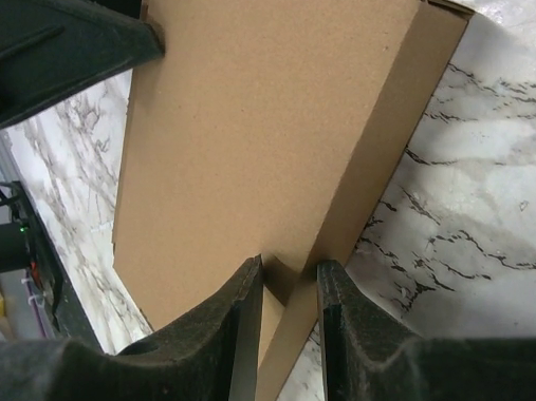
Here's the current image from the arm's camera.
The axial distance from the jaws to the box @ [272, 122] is 28 mm.
